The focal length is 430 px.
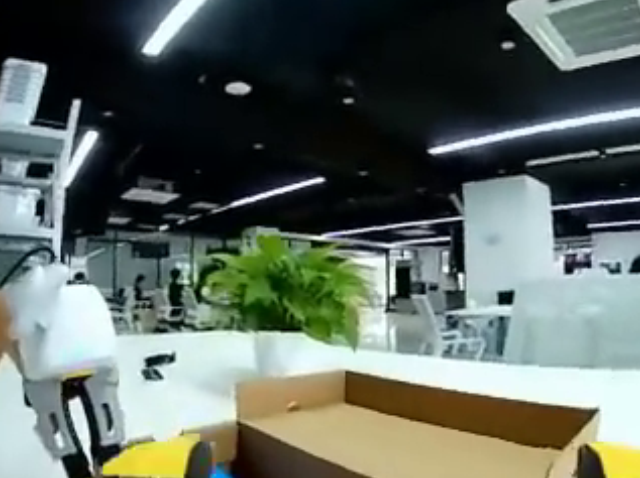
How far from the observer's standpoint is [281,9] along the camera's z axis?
2526 millimetres

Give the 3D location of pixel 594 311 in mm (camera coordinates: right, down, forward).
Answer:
(744, 196, 977)

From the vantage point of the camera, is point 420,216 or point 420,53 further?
point 420,216

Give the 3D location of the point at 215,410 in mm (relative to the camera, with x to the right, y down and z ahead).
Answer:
(-194, 302, 703)

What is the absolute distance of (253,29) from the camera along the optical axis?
2744mm

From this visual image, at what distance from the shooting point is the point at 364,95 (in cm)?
362.8

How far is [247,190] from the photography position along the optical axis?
18.191 feet

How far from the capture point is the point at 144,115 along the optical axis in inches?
144.65

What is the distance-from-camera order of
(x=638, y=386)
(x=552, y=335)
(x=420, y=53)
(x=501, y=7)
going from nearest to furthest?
(x=638, y=386) < (x=552, y=335) < (x=501, y=7) < (x=420, y=53)

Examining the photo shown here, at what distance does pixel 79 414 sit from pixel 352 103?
3599mm

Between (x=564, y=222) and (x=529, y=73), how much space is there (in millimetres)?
2844

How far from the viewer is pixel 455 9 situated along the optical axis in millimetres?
2360

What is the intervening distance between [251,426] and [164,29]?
2.748 m

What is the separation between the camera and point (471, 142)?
165.66 inches

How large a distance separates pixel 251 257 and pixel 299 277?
11.3 cm

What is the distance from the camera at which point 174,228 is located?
5748 millimetres

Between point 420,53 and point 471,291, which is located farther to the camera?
point 471,291

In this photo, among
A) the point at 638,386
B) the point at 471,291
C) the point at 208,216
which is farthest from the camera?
the point at 208,216

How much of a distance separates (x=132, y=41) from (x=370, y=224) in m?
3.637

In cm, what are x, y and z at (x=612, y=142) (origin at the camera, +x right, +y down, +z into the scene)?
(314.0, -110.8, 376.0)

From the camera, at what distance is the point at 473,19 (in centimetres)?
243.6

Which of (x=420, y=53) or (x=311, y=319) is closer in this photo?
(x=311, y=319)

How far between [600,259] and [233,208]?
4.929m
